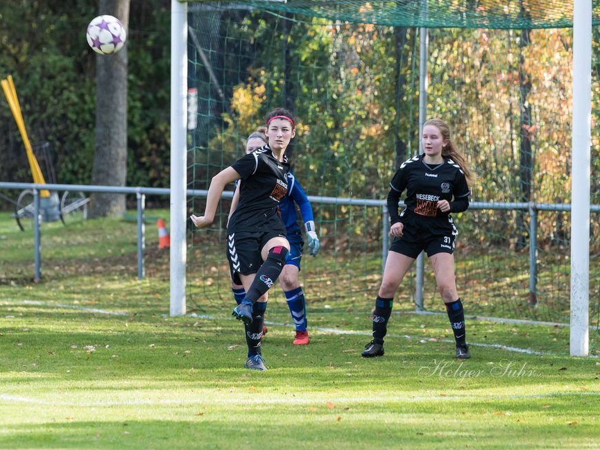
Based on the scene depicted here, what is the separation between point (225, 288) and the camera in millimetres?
26958

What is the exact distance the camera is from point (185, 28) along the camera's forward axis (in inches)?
864

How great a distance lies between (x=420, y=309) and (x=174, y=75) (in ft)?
12.6

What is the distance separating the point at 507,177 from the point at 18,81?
26.8m

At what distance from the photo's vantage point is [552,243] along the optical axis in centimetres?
2409

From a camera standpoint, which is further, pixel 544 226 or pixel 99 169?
pixel 99 169

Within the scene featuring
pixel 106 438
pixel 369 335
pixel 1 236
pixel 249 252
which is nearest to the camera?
pixel 106 438

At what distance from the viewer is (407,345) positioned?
735 inches

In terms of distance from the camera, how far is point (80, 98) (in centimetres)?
5237

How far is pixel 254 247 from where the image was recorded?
638 inches

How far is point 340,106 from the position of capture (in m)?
32.3

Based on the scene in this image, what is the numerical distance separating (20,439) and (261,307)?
15.1 ft

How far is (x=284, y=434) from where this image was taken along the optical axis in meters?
11.8

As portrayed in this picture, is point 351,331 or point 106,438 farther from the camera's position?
point 351,331

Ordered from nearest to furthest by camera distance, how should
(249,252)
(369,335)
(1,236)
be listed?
(249,252) < (369,335) < (1,236)

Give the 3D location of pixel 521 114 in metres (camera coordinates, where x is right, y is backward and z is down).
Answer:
(2.51, -26.08, -1.25)

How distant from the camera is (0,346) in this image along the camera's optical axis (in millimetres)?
17787

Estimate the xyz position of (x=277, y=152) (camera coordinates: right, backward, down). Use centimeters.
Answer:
(-16, -1641, -52)

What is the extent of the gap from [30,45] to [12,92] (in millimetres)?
5584

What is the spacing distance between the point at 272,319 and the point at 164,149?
104 ft

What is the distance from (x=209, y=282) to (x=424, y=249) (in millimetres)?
11781

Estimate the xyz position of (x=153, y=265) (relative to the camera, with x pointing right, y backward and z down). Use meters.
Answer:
(-2.00, -31.37, 0.55)
